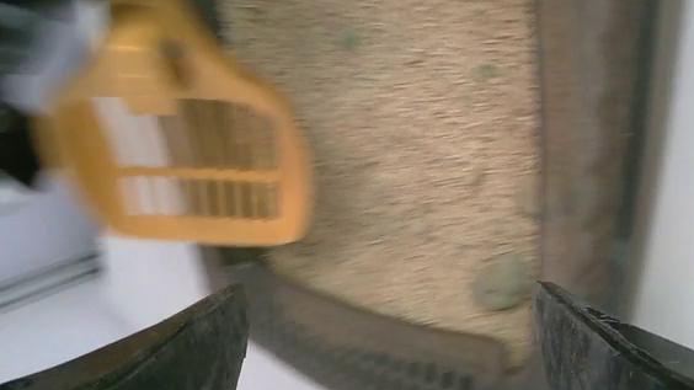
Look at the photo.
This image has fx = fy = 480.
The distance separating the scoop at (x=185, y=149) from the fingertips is 12.7 centimetres.
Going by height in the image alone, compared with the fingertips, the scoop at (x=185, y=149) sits higher.
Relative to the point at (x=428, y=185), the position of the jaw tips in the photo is lower.
